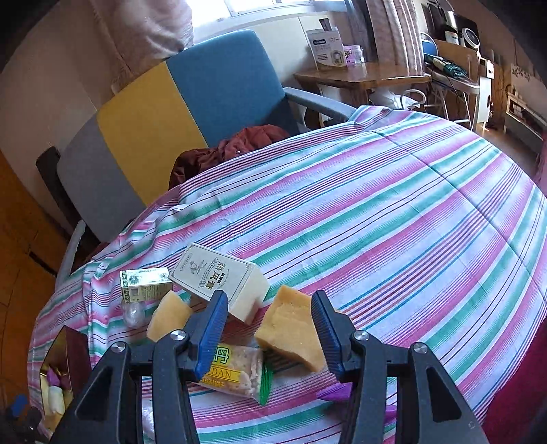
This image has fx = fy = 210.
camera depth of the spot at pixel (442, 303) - 15 cm
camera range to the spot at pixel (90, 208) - 74 cm
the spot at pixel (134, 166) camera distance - 71 cm
